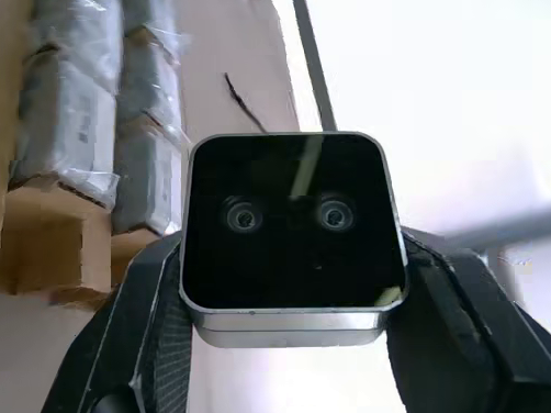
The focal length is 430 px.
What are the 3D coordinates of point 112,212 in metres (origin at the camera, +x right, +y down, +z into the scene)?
(-0.060, 0.002, 0.157)

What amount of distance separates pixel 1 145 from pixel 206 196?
0.065 m

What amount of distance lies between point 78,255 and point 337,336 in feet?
0.284

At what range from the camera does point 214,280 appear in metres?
0.081

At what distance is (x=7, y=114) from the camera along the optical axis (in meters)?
0.116

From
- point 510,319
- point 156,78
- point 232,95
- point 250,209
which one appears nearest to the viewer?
point 510,319

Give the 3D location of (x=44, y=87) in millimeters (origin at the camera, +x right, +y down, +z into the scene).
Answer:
(-71, -37, 129)

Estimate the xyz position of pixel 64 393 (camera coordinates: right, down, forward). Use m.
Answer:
(-0.029, 0.026, 0.057)

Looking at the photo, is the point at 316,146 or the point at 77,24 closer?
the point at 316,146

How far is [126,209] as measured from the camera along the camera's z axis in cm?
16.0

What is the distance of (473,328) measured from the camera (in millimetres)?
66

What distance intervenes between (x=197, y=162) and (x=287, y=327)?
1.60 inches

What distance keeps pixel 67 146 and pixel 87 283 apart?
4.2 centimetres

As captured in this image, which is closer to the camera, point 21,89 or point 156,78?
point 21,89

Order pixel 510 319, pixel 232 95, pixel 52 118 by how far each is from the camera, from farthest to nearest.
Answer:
1. pixel 232 95
2. pixel 52 118
3. pixel 510 319

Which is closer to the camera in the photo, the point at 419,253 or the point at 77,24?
the point at 419,253

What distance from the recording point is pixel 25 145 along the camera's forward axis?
11.8cm

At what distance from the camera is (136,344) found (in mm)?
61

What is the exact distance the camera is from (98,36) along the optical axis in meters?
0.150

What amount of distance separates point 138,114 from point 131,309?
0.132 meters

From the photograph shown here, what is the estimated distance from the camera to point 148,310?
0.219ft

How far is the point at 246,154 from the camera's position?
0.095 meters
